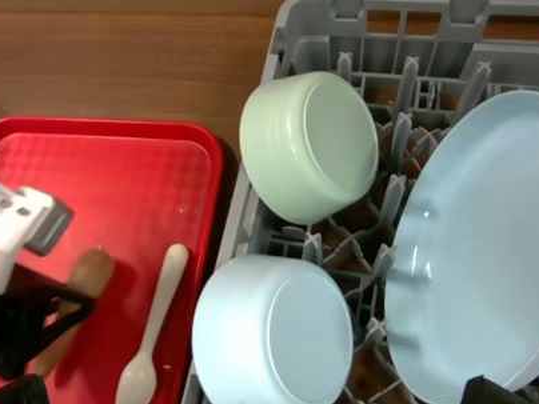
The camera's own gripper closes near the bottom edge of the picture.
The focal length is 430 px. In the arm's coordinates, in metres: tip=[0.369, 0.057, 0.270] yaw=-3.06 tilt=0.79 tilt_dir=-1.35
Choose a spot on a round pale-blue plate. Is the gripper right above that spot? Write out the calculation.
Round pale-blue plate: pixel (499, 227)
Where the gripper would land: (294, 396)
Offset right in the picture ≈ 0.131 m
Offset up in the picture ≈ 0.103 m
Picture right, in the arm's axes = (cos(yaw), sin(yaw)) = (cos(-3.06), sin(-3.06)) = (-0.997, -0.082)
Picture up, in the arm's axes = (-sin(yaw), cos(yaw)) = (0.082, -0.997)
Move = offset right * picture right + offset up * picture up = 0.131 * (-0.997, -0.082) + 0.103 * (0.082, -0.997) = (-0.122, -0.113) m
New position = tip + move = (0.369, 0.057) + (-0.122, -0.113) = (0.247, -0.056) m
Distance to move = sqrt((-0.122)^2 + (-0.113)^2) = 0.166 m
Lined up (within 0.02 m)? 0.166 >= 0.02, so no
